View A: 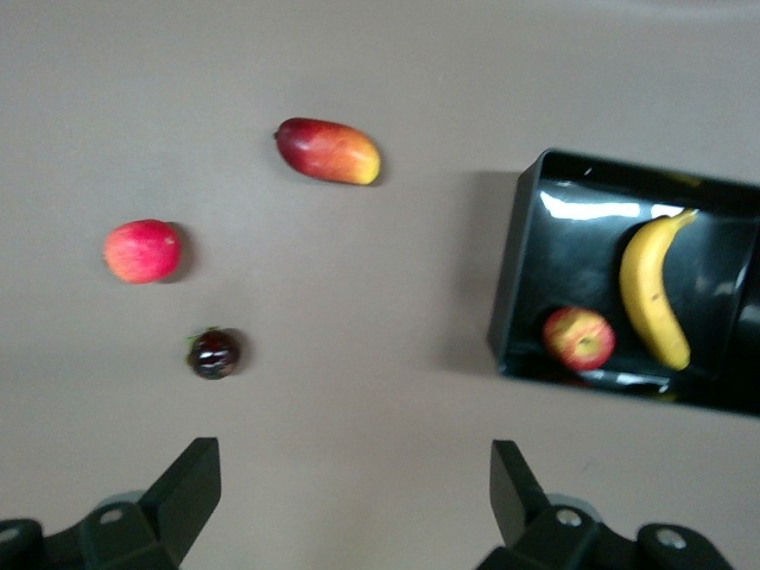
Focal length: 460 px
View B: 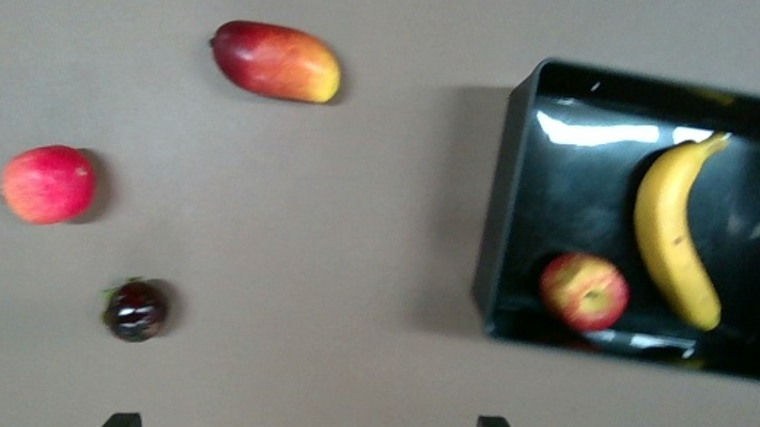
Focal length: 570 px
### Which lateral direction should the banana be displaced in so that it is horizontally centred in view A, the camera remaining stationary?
left

